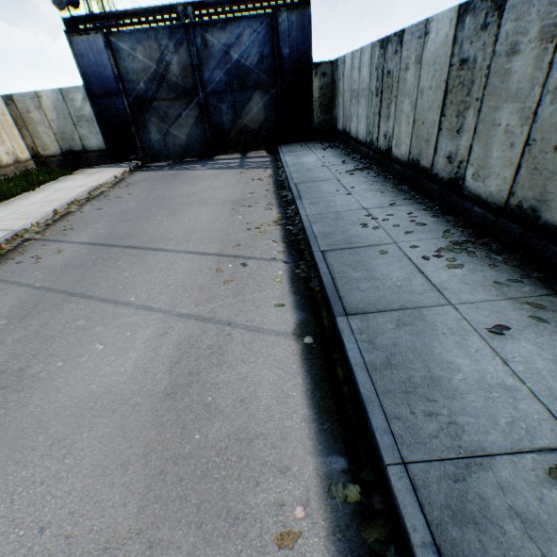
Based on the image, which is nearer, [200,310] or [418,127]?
[200,310]

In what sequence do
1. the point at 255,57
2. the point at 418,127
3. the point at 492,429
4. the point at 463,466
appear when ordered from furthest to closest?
the point at 255,57, the point at 418,127, the point at 492,429, the point at 463,466

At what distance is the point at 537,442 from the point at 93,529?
3511 mm

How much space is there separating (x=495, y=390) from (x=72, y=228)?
32.7 ft

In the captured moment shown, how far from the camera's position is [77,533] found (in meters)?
2.23

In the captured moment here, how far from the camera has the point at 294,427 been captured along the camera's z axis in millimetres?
2829

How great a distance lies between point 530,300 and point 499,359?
129 centimetres

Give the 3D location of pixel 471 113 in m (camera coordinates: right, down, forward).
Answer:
(3.39, -2.88, 5.45)

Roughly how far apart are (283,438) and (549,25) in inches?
228

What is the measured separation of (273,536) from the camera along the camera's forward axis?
2121 millimetres

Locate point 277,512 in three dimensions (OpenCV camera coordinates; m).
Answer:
(-0.01, 1.79, 2.25)

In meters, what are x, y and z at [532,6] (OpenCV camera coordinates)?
(3.32, -3.56, 4.13)

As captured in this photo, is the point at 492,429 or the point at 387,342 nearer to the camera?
the point at 492,429

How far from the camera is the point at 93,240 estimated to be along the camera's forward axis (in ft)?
24.6

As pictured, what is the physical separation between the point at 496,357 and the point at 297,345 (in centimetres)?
209

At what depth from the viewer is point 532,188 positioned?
4329mm

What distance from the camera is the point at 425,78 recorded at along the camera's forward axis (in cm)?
684

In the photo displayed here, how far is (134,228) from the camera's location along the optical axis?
7.99 m

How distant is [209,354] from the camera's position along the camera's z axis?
12.3 feet

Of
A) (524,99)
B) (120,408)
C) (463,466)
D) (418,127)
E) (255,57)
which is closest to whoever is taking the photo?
(463,466)

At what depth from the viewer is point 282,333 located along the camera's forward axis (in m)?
3.98

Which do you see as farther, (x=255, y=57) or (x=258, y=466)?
(x=255, y=57)

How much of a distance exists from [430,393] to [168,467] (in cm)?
247
